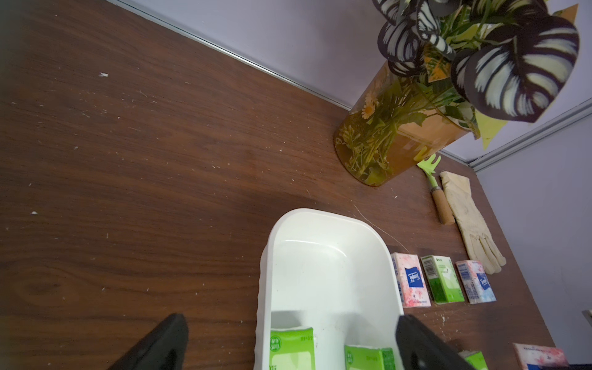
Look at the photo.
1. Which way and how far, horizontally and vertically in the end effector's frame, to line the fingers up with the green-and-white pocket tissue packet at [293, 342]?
0.4 cm to the left, 12.1 cm down.
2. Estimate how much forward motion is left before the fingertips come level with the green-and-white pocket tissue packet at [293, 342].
Approx. 6.2 cm.
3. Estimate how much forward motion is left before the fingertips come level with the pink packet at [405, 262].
Approx. 19.0 cm.
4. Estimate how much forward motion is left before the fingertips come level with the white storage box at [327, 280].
Approx. 14.3 cm.
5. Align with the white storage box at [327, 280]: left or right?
Right.
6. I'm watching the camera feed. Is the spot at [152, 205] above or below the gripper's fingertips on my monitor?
Above.
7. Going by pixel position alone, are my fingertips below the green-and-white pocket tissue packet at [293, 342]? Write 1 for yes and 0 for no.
0.
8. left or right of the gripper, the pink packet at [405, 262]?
Right.
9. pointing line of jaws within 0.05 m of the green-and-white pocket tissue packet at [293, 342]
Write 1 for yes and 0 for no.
0
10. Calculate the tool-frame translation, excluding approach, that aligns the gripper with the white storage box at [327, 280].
4.2 cm to the right, 12.9 cm down.
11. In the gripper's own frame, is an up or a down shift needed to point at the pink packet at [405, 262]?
Down.
